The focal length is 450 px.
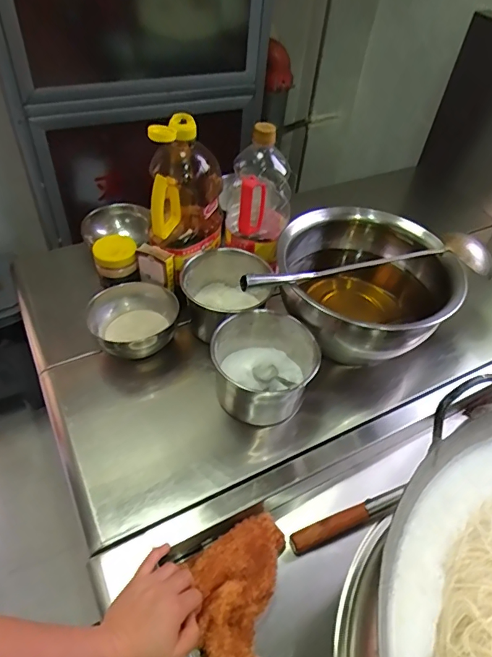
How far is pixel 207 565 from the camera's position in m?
0.534

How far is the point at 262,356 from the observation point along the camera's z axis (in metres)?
0.718

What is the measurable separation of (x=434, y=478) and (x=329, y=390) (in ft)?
1.119

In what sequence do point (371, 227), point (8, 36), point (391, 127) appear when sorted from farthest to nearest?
point (391, 127)
point (8, 36)
point (371, 227)

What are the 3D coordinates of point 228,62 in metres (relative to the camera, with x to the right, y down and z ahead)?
(-0.050, -0.758, 1.282)

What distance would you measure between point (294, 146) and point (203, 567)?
1359 millimetres

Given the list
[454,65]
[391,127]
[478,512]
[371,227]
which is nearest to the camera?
[478,512]

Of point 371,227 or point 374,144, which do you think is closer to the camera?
point 371,227

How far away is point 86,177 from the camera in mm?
1195

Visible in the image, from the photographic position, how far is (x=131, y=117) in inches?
44.94

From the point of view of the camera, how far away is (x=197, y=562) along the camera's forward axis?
539 mm

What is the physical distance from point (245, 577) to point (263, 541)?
0.046 m

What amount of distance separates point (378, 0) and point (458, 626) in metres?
1.512

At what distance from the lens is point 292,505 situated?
0.653 m

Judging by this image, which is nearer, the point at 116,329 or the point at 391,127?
the point at 116,329

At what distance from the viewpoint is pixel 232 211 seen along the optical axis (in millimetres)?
797

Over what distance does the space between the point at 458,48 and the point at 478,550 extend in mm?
1080

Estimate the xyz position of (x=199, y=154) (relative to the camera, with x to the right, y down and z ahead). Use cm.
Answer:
(-6.9, -26.2, 67.7)

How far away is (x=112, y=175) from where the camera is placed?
122.6 centimetres

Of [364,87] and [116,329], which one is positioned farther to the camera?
[364,87]

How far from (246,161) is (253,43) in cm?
66.0

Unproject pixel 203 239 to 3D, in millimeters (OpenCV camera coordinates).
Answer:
(-71, -149, 747)

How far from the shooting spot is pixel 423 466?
1.460 ft
